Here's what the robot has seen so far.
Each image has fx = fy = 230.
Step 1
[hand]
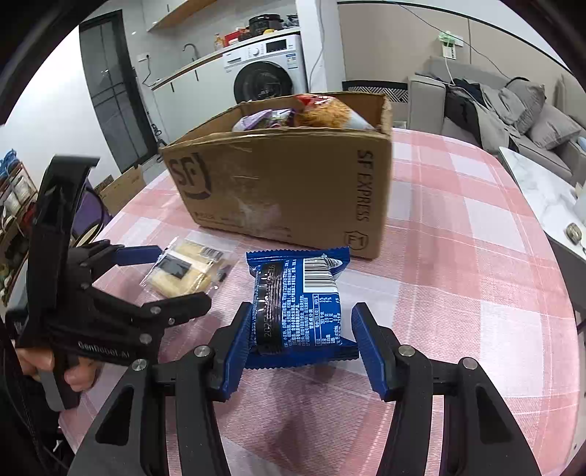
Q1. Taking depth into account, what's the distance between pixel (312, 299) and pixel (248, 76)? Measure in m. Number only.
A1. 1.94

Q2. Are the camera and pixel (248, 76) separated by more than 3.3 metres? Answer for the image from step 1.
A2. Nope

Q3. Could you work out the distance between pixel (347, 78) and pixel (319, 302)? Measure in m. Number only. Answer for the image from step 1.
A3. 2.32

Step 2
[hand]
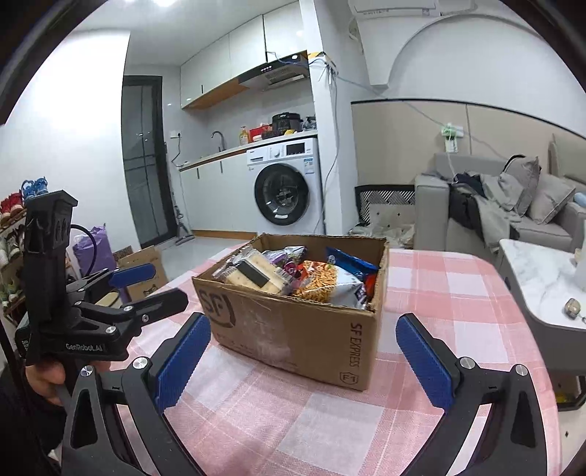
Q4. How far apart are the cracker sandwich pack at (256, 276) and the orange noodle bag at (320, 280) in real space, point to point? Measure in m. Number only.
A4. 0.09

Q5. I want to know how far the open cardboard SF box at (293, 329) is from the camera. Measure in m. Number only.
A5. 0.20

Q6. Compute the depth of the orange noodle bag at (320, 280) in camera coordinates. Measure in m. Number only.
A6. 0.23

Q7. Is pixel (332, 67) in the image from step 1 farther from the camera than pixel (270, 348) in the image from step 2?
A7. Yep

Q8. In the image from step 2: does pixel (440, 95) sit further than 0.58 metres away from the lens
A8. Yep

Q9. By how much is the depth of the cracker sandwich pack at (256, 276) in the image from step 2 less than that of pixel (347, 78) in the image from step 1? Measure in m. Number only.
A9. 1.36

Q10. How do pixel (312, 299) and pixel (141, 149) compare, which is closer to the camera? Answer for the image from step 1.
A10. pixel (312, 299)

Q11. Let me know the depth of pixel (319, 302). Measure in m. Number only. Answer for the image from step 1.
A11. 0.12

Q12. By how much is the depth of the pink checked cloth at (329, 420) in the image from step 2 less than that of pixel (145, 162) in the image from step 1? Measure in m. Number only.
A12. 2.00

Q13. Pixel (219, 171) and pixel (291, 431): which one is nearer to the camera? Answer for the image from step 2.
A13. pixel (291, 431)

